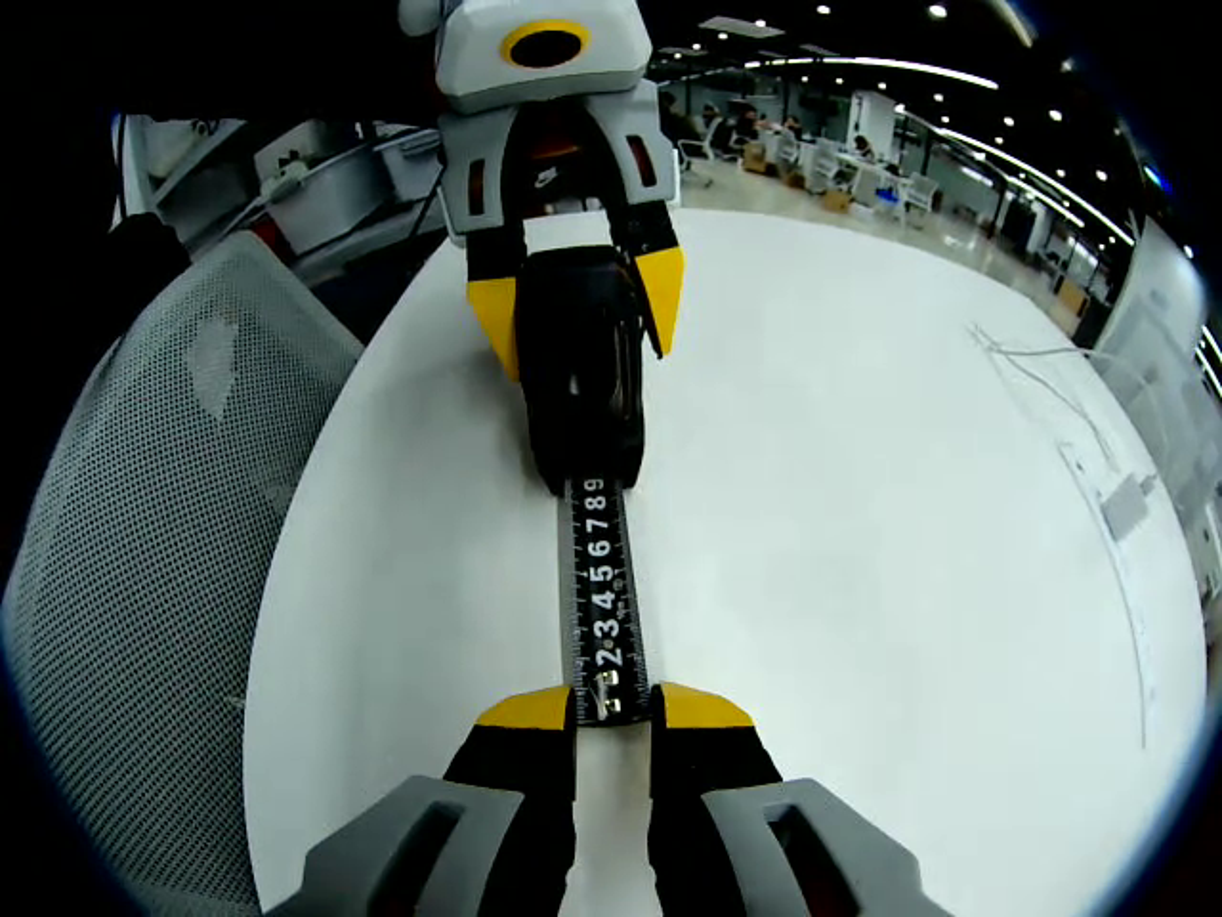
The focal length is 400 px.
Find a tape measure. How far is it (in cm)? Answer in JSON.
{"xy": [604, 650], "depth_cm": 12.0}
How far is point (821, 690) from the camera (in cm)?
12.0
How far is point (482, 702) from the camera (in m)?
0.122
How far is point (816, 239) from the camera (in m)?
0.390
